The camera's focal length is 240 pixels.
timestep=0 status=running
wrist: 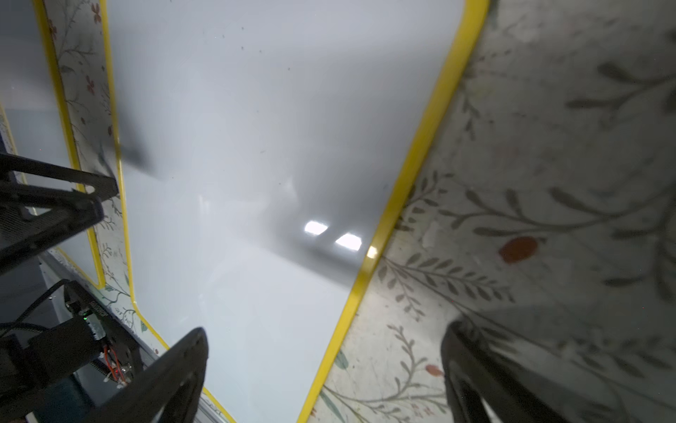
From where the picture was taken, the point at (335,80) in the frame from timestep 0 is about 9.2 cm away.
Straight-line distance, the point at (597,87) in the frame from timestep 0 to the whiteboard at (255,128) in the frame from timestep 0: 11.9 cm.
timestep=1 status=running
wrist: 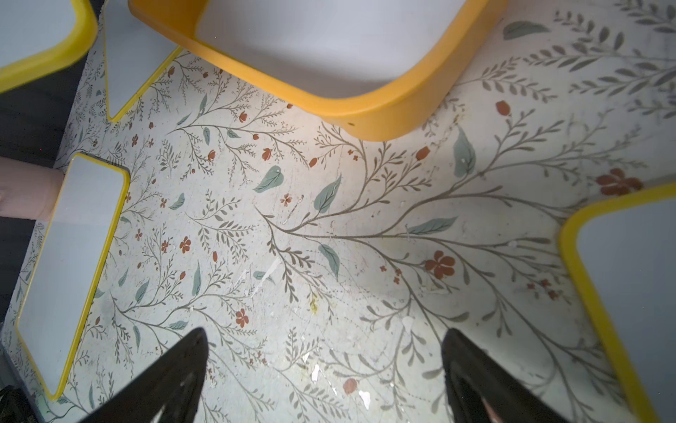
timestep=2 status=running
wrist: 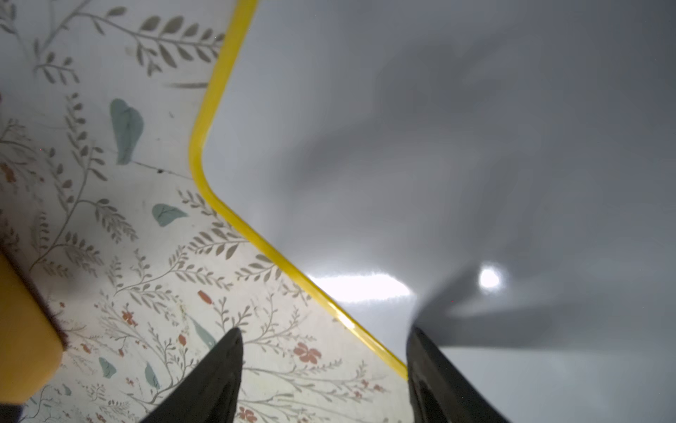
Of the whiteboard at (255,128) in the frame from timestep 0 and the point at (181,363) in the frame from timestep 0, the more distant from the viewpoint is the whiteboard at (255,128) in the frame from timestep 0.
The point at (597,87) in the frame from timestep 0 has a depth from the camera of 6.0 cm.
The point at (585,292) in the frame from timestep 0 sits 7.1 cm from the camera.
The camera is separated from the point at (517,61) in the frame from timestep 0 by 6.6 cm.
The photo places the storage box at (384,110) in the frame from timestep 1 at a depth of 10.5 cm.
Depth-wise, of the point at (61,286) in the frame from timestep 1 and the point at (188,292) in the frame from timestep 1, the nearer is the point at (188,292) in the frame from timestep 1.
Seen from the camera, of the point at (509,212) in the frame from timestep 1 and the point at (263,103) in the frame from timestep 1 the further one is the point at (263,103) in the frame from timestep 1.
